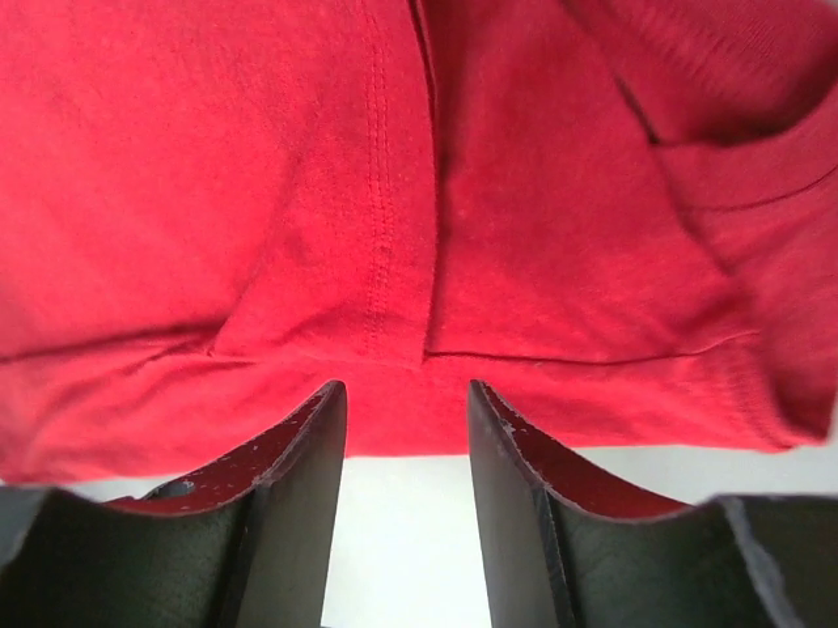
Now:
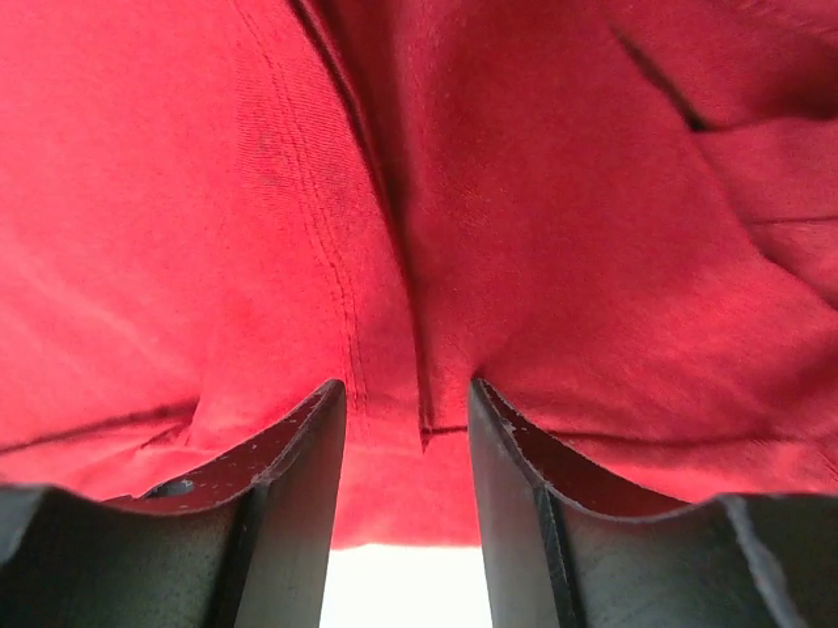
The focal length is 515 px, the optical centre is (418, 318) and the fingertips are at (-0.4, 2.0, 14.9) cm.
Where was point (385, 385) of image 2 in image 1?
[402, 307]
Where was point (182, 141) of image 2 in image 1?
[274, 94]
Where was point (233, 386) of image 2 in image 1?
[266, 303]
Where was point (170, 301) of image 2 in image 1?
[220, 226]
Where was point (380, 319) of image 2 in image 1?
[410, 254]
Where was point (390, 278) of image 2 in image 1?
[427, 221]
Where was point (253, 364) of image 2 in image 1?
[288, 284]
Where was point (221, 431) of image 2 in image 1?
[248, 342]
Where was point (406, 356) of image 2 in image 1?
[425, 286]
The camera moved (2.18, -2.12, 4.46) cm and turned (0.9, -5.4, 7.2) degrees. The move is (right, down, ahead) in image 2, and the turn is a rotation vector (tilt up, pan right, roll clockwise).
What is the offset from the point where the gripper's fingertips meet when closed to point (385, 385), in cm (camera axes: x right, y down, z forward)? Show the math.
Match in image 1: (402, 307)
Lens distortion: small
With the camera's turn undone = (402, 307) rotated by (-0.9, 5.4, -7.2) degrees = (450, 314)
Parallax in y = 314 - 385 = -71 px
Pixels from centre = 314 - 318 = -4 px
Depth = (focal length · move down - pixels from centre · move ahead) / parallax = (515 · (-2.12) - (-4) · 4.46) / (-71) = (-1091.8 - (-17.84)) / (-71) = -1073.96 / (-71) = 15.1 cm
Right of the camera = (x - centre x) · depth / focal length = (385 - 418) · 15.1 / 515 = -1.0 cm
Down from the camera = (y - centre y) · depth / focal length = (385 - 318) · 15.1 / 515 = 2.0 cm
Offset = (right, down, depth) - fingertips = (-1.0, 2.0, 15.1) - (-0.4, 2.0, 14.9) = (-0.6, 0.0, 0.2) cm
Is that point where the fingertips would close? yes
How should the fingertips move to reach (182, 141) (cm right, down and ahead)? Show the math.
Match in image 1: (274, 94)
Lens distortion: small
With the camera's turn undone = (274, 94) rotated by (-0.9, 5.4, -7.2) degrees = (300, 125)
Parallax in x = 300 - 182 = 118 px
Pixels from centre = 300 - 418 = -118 px
Depth = (focal length · move right - pixels from centre · move ahead) / parallax = (515 · 2.18 - (-118) · 4.46) / 118 = (1122.7 - (-526.28)) / 118 = 1648.98 / 118 = 14.0 cm
Right of the camera = (x - centre x) · depth / focal length = (182 - 418) · 14.0 / 515 = -6.4 cm
Down from the camera = (y - centre y) · depth / focal length = (141 - 318) · 14.0 / 515 = -4.8 cm
Offset = (right, down, depth) - fingertips = (-6.4, -4.8, 14.0) - (-0.4, 2.0, 14.9) = (-6.0, -6.8, -0.9) cm
Is that point where the fingertips would close? no
